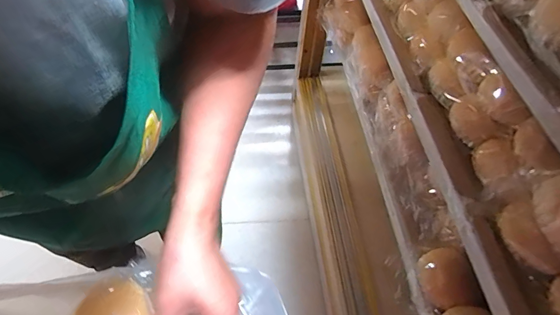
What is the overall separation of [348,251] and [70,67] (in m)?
0.770

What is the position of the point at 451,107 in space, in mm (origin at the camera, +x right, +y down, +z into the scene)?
(236, -71, 534)

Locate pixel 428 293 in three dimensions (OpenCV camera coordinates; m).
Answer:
(0.217, 0.199, 0.577)

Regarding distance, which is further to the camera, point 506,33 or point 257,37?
point 506,33

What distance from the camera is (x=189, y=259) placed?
11.76 inches

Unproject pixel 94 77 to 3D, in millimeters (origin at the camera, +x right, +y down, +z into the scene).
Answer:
(-98, -42, 183)

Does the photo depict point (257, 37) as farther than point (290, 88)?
No

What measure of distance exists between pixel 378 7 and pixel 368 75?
0.132 meters

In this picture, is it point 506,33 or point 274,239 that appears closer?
point 506,33

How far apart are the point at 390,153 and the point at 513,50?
34.7 cm

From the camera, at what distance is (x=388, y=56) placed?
2.165ft

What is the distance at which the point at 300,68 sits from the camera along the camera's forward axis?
3.782 feet

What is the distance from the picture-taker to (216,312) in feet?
0.972

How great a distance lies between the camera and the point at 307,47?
41.83 inches

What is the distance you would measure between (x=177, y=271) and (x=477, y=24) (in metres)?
0.395

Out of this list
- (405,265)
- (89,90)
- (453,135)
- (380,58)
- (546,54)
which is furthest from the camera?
(380,58)

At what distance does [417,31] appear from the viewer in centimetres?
61.4

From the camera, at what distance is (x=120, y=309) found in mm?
351

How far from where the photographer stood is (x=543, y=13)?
1.151 feet

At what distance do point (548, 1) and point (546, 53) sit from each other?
5.0 centimetres

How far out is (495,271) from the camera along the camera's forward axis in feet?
1.424

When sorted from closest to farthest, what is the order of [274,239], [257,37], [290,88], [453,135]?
[257,37] < [453,135] < [274,239] < [290,88]

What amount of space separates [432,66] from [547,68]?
24.5 centimetres
